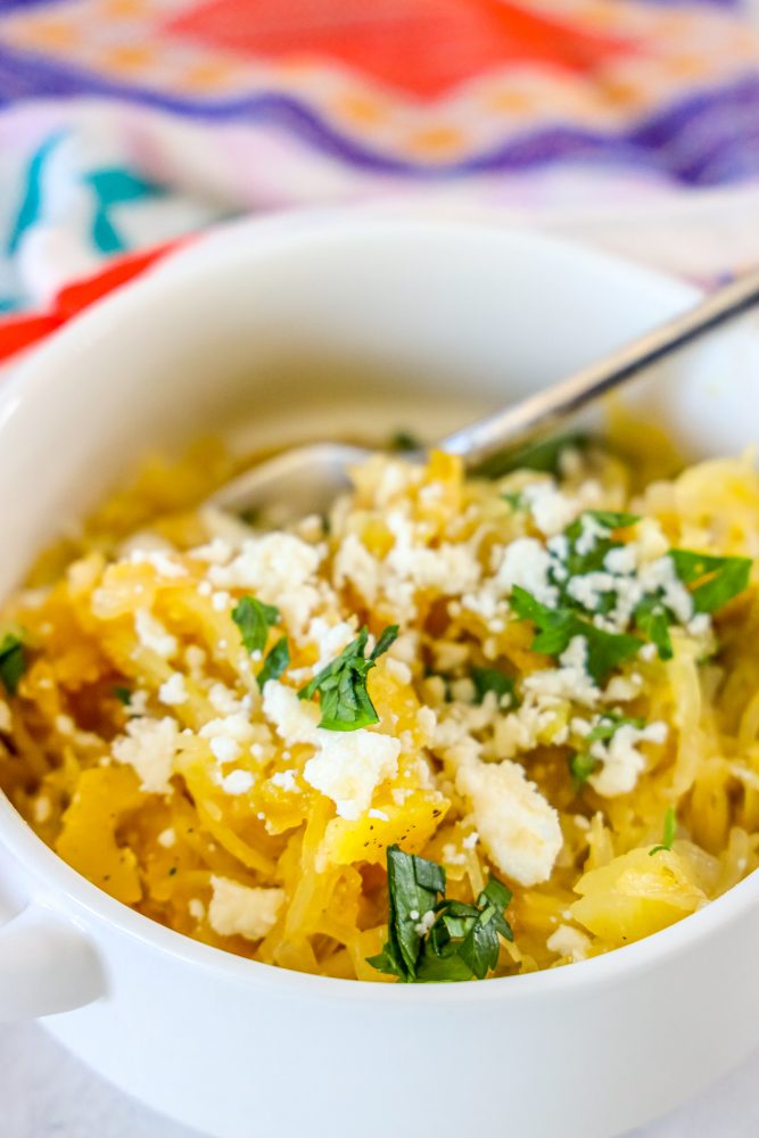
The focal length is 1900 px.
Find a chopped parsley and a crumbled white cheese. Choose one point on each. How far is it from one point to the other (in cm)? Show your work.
Chopped parsley: pixel (438, 925), depth ~ 27.3 cm
Crumbled white cheese: pixel (333, 751), depth ~ 28.0 cm
Gap across the image ~ 2.9 cm
Depth gap = 28.0 - 27.3 = 0.7 cm
Distance = sqrt(gap across the image**2 + depth gap**2) = sqrt(2.9**2 + 0.7**2) = 3.0 cm
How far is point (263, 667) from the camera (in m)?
0.305
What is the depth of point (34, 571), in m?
0.343
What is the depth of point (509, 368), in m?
0.390
